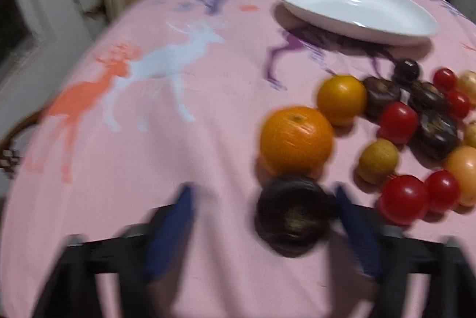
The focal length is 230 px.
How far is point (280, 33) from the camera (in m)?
0.268
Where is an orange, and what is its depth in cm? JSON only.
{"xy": [297, 139], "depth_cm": 11.8}
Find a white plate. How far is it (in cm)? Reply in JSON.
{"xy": [354, 8], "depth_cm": 31.4}
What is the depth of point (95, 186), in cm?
13.8
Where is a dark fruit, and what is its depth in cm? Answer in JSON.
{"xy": [407, 70], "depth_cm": 18.3}
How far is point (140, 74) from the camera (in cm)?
23.3
